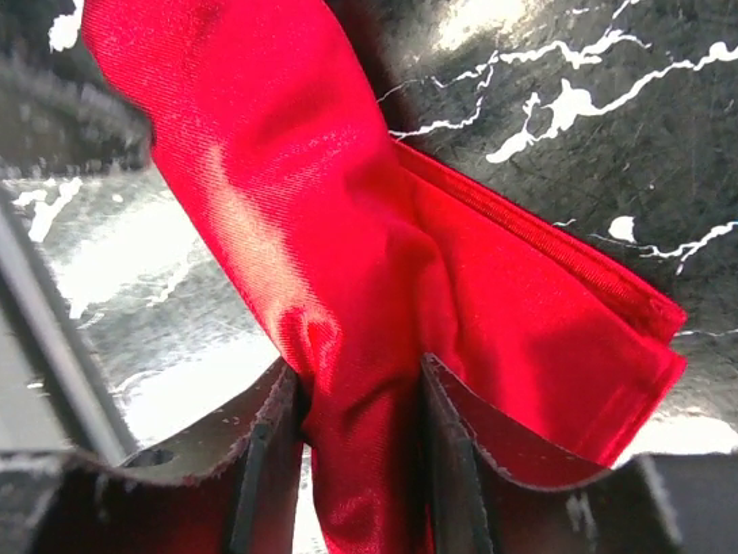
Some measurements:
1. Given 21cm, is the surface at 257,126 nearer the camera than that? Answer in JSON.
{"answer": true}
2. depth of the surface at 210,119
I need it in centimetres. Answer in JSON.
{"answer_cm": 11.1}
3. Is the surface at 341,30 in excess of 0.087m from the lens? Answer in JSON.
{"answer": true}
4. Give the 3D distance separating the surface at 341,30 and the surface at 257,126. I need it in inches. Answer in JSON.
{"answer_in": 1.4}
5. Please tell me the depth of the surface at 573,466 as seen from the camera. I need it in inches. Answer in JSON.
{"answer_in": 2.8}
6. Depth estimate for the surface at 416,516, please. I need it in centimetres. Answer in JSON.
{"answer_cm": 11.9}
